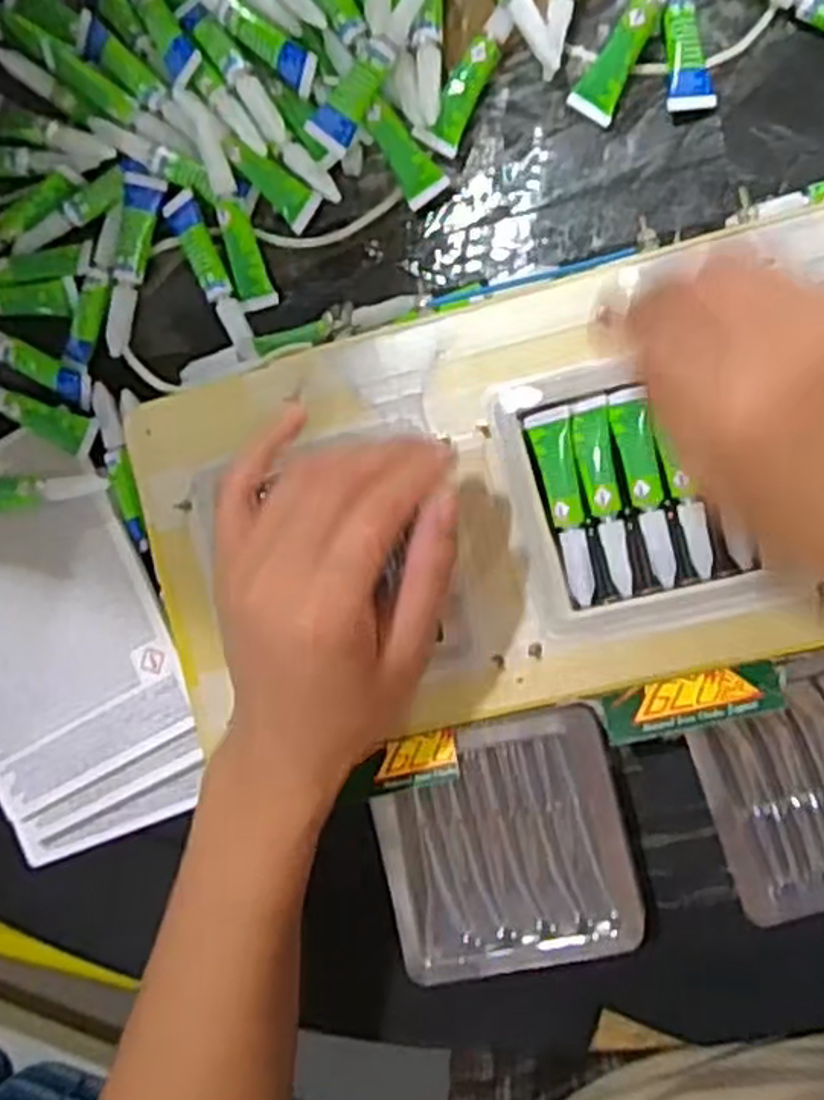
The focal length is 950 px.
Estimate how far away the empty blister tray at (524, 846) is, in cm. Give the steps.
Endpoints: (478, 723), (532, 970)
Physical size ≈ 10.9 cm
Size in pixels = √((532 - 478)² + (970 - 723)²) = 253 px
Distance = focal length · physical size / size in pixels = 950 · 10.9 / 253 = 40.9 cm
